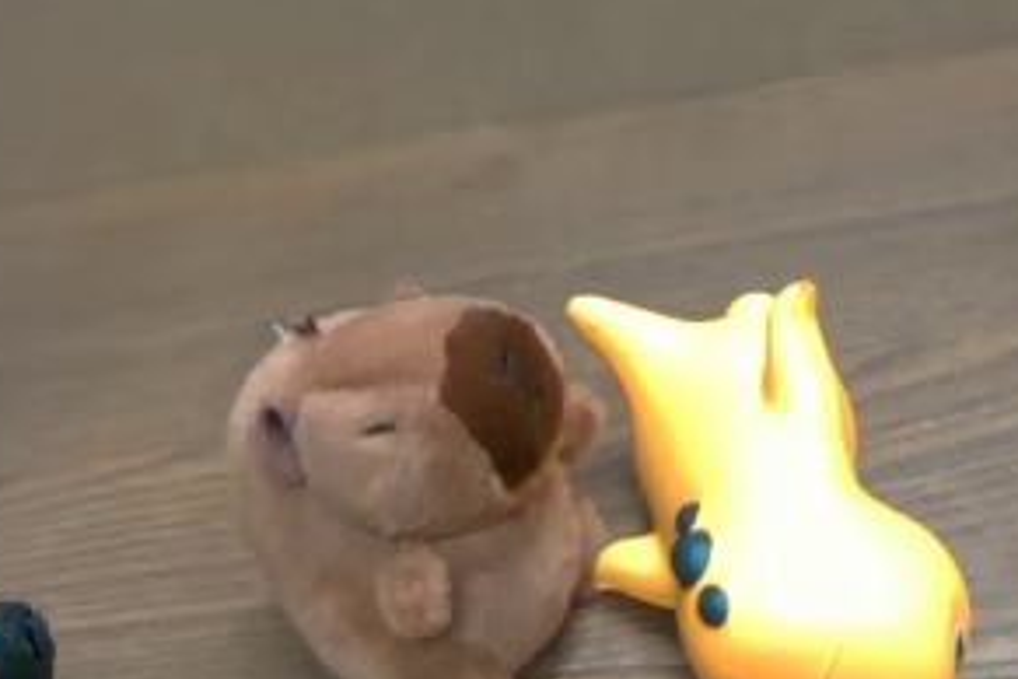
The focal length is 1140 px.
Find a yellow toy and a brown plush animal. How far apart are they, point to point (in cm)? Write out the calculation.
Yellow toy: at (809, 579), depth ≈ 23.7 cm
Brown plush animal: at (414, 428), depth ≈ 24.5 cm
Offset in the image plane ≈ 8.9 cm
Depth offset = 24.5 − 23.7 = 0.8 cm
Distance = √(offset in the image plane² + depth offset²) = √(8.9² + 0.8²) = 8.9 cm
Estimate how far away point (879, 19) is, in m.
0.59
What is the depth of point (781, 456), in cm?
26.5
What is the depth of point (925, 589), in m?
0.24
